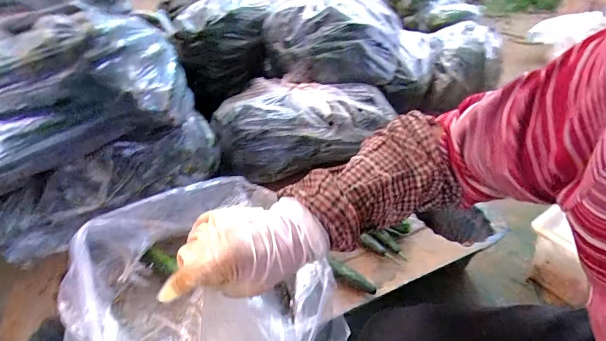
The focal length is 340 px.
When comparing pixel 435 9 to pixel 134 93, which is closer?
pixel 134 93

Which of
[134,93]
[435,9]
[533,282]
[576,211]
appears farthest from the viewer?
[435,9]

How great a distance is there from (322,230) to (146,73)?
600mm

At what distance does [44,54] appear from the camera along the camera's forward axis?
56.2 cm

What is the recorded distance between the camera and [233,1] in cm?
100.1

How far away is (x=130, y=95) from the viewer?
25.22 inches

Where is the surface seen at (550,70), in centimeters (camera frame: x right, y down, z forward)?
(18.2, -7.3, 24.8)

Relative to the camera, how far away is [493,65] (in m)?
1.39

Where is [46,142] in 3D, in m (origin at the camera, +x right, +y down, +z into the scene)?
(-0.470, -0.052, 0.619)

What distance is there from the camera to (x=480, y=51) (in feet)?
4.32

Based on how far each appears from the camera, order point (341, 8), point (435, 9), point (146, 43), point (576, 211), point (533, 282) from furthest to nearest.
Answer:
point (435, 9) → point (341, 8) → point (533, 282) → point (146, 43) → point (576, 211)

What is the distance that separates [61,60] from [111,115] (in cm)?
11.5

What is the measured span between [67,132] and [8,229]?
290mm

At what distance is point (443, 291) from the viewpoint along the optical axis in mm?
824

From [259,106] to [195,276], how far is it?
2.179 ft

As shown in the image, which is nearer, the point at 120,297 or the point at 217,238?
the point at 217,238

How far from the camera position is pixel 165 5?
1064 millimetres

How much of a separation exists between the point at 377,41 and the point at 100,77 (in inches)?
29.41

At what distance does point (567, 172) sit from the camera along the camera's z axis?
0.27 meters

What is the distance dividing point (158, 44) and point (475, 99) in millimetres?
708

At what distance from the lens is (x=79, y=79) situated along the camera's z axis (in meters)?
0.60

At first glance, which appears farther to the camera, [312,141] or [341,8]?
[341,8]

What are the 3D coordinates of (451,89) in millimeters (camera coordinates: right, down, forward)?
(595, -322, 1347)
